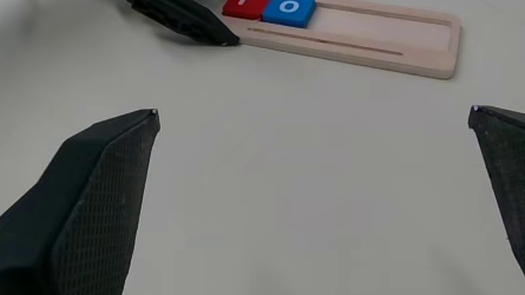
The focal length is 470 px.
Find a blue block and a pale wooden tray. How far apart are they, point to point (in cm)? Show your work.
Blue block: pixel (291, 10), depth ≈ 32.9 cm
Pale wooden tray: pixel (391, 38), depth ≈ 31.0 cm
Difference in the image plane ≈ 6.9 cm
Depth difference = 32.9 - 31.0 = 1.9 cm
Total distance = √(difference in the image plane² + depth difference²) = √(6.9² + 1.9²) = 7.2 cm
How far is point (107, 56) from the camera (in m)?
0.327
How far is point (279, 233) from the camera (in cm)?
21.8
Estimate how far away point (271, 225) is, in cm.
22.1
